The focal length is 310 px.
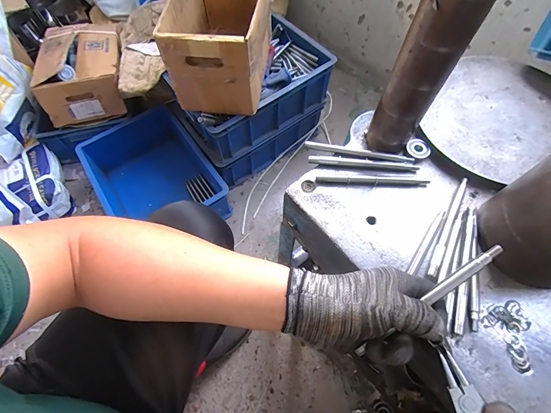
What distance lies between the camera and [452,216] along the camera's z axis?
0.436 meters

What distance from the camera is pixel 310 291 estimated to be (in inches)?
11.47

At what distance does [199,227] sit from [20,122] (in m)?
0.833

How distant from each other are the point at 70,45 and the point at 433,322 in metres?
1.118

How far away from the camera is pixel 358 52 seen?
3.827ft

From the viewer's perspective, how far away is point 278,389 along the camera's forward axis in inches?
28.95

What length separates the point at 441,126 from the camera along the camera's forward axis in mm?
490

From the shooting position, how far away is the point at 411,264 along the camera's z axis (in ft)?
1.355

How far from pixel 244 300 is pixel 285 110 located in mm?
648

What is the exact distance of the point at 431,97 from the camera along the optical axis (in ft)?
1.313

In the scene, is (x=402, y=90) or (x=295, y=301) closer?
(x=295, y=301)

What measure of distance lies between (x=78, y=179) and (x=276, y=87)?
712 millimetres

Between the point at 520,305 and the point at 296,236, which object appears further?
the point at 296,236

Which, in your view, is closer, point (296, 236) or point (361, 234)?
point (361, 234)

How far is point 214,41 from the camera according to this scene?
565mm

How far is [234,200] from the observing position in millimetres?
944

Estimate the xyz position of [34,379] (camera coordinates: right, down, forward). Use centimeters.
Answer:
(-28.8, 20.6, 36.1)

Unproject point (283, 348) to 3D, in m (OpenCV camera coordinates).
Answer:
(0.018, 0.346, 0.771)

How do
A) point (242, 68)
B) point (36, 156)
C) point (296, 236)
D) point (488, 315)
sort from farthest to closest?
point (36, 156)
point (242, 68)
point (296, 236)
point (488, 315)

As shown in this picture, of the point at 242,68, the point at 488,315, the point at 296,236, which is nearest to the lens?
the point at 488,315

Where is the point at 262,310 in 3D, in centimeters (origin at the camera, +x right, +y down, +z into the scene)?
(-1.3, 10.0, 30.2)

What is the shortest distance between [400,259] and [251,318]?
0.221 m
